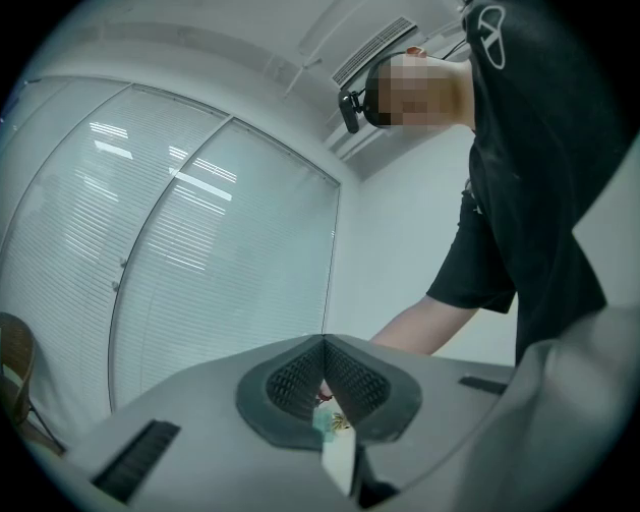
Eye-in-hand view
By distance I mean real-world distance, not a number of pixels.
Straight-line distance, the point at (235, 269) to the point at (400, 286): 96.9 centimetres.
The real-world distance between the point at (223, 320) and the point at (200, 278) is approximately 22.4 centimetres.
From the point at (191, 211) to the point at (247, 154) it is 56.9 centimetres.
Of the point at (235, 269) and the point at (400, 286), the more distant from the viewpoint is the point at (400, 286).
The point at (247, 154) sits 89.5 centimetres from the camera.
Comparing how far the point at (191, 211) and the point at (371, 211) are from the camera, the farther is the point at (371, 211).
